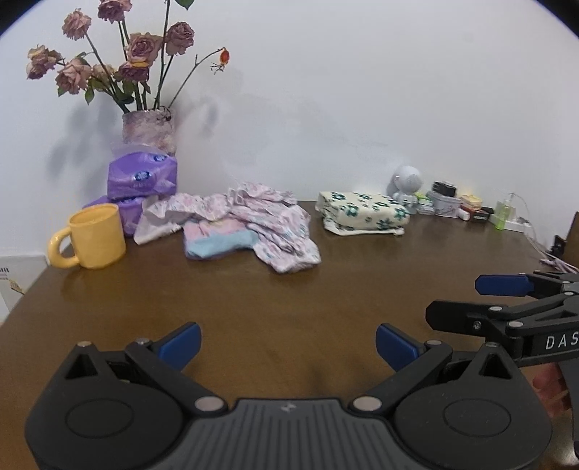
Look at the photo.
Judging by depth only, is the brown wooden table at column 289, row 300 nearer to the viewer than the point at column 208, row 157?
yes
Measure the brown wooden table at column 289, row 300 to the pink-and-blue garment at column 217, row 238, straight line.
154 mm
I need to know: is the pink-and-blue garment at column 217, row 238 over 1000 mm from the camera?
no
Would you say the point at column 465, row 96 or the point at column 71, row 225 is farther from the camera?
the point at column 465, row 96
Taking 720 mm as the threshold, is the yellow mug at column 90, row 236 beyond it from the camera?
no
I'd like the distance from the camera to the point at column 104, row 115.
507 mm
